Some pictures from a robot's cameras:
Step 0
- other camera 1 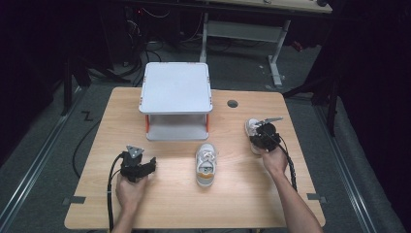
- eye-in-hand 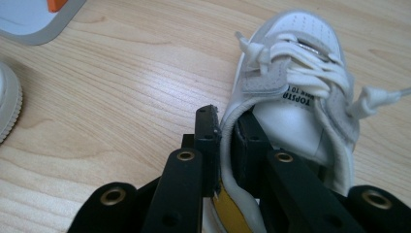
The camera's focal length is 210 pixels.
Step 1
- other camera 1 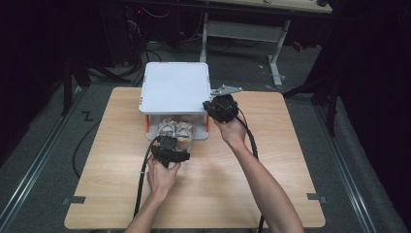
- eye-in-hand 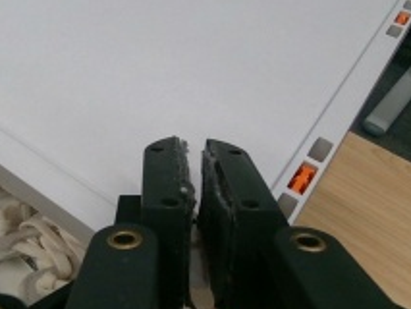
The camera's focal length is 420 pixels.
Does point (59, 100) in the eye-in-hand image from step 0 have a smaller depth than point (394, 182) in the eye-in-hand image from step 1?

yes

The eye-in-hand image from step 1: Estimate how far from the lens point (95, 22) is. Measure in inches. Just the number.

6.7

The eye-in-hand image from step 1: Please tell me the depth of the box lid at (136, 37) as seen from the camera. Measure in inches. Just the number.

6.5

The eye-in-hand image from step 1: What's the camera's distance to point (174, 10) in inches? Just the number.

7.2

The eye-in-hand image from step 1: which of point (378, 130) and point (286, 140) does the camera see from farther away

point (378, 130)

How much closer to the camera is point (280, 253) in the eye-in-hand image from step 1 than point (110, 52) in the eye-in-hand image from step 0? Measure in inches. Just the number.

4.0

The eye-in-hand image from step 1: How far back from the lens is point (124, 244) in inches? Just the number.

2.6

